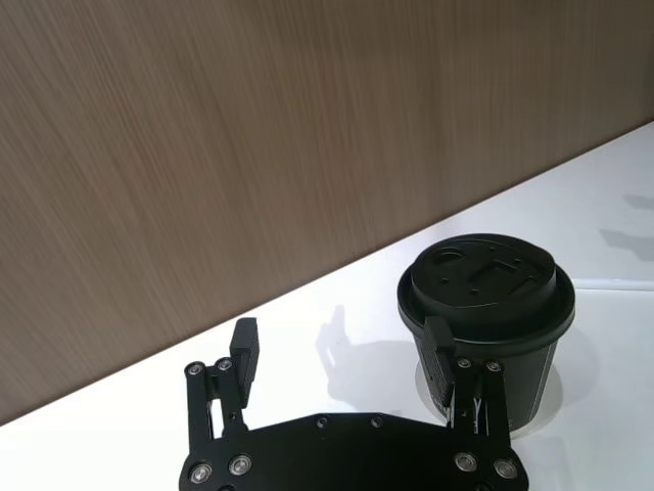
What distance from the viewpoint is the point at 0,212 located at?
0.922ft

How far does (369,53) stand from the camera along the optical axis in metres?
0.370

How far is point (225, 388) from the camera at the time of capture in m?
0.145

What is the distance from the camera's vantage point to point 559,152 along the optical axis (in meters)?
0.554

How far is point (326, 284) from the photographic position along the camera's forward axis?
1.395ft

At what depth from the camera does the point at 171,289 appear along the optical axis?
0.354 metres

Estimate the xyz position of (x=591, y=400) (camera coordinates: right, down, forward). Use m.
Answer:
(0.161, 0.099, 0.245)

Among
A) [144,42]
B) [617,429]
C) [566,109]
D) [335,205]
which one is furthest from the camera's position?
[566,109]

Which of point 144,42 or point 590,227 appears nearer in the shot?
point 144,42

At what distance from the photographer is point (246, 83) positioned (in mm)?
329

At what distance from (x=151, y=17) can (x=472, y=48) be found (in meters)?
0.313

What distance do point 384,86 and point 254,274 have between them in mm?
220

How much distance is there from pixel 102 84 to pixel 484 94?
0.379 meters

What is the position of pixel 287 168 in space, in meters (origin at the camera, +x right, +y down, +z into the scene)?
(-0.037, -0.065, 0.369)

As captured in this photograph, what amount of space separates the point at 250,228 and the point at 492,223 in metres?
0.273

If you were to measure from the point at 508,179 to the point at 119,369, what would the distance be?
0.489 metres

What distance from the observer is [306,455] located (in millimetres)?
106

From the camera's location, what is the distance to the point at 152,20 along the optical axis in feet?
0.941

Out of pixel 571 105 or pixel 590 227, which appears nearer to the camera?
pixel 590 227

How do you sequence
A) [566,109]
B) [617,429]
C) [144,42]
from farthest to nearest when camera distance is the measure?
[566,109] → [144,42] → [617,429]

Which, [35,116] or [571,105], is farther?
[571,105]

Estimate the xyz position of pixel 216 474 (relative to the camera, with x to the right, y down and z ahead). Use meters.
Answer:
(-0.029, 0.060, 0.101)
